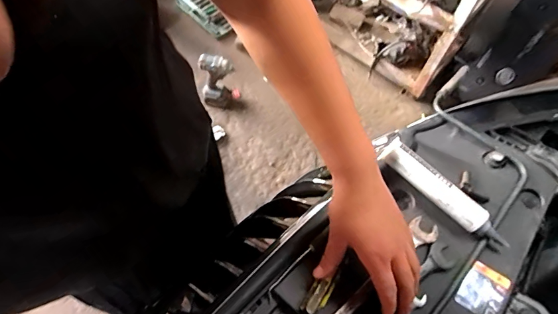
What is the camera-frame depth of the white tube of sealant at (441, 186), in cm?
49.8
